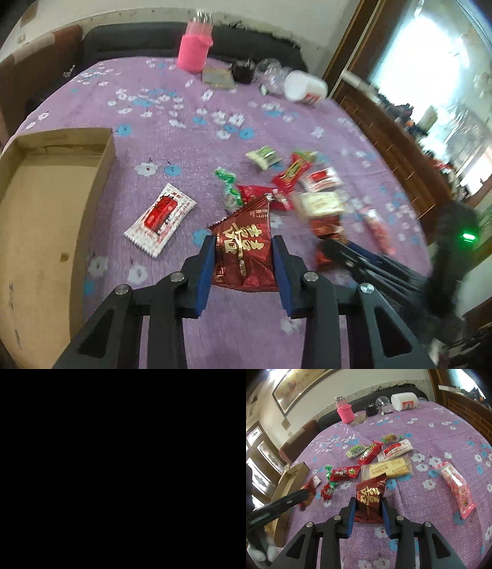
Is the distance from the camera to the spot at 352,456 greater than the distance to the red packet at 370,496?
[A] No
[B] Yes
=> B
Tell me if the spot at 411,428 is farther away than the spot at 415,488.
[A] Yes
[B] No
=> A
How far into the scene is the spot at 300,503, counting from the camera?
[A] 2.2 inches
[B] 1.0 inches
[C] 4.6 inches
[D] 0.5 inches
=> C
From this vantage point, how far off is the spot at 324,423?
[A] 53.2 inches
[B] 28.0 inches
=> A
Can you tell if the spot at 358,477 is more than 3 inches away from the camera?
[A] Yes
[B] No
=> A
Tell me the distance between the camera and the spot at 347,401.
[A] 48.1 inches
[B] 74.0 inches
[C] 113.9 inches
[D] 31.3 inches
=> A
